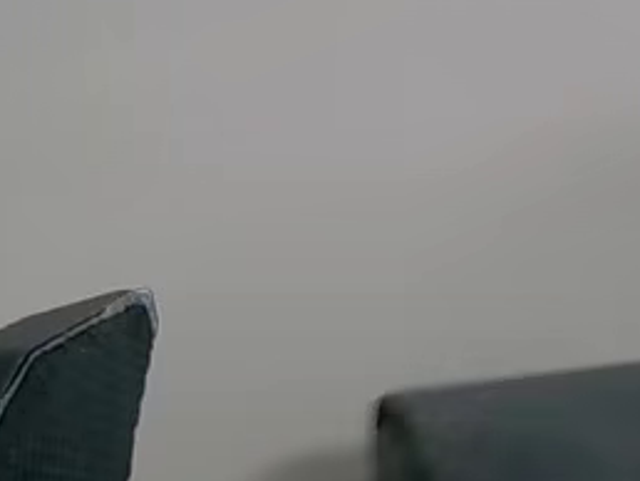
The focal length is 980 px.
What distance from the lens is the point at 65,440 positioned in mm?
80

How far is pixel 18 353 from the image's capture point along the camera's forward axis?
0.077m

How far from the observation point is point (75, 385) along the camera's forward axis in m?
0.083

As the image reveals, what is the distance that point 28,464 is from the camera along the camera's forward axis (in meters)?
0.073

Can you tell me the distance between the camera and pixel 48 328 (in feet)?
0.281
